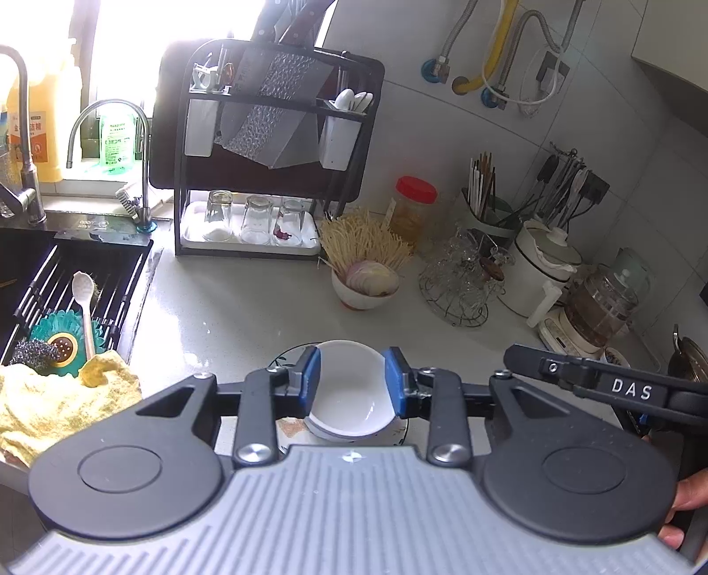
the white bowl at (x=348, y=389) z-depth (inches): 15.8
distance from camera to the surface at (x=89, y=197) (inches): 22.7
the surface at (x=273, y=60) distance to camera (inches): 15.1
depth reading for the surface at (x=348, y=184) (inches): 21.9
distant one of the surface at (x=175, y=295), the surface at (x=88, y=156): surface at (x=88, y=156)
nearest to cam (the surface at (x=194, y=40)|the surface at (x=104, y=318)): surface at (x=194, y=40)
the surface at (x=175, y=295) ↔ the surface at (x=88, y=156) distance (inches): 21.1
